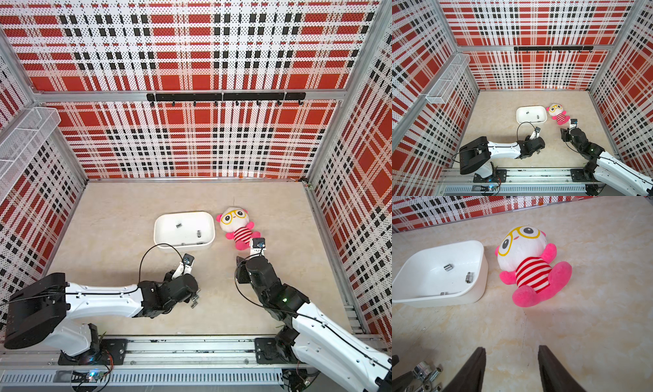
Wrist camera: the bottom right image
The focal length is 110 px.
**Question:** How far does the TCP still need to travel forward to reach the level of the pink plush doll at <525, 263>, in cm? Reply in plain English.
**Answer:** In the pointing direction, the distance still to close between the jaws and the pink plush doll at <525, 263> is 15.7 cm.

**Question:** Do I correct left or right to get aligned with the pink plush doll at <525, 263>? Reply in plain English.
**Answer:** With the gripper as reference, the pink plush doll at <525, 263> sits to the right.

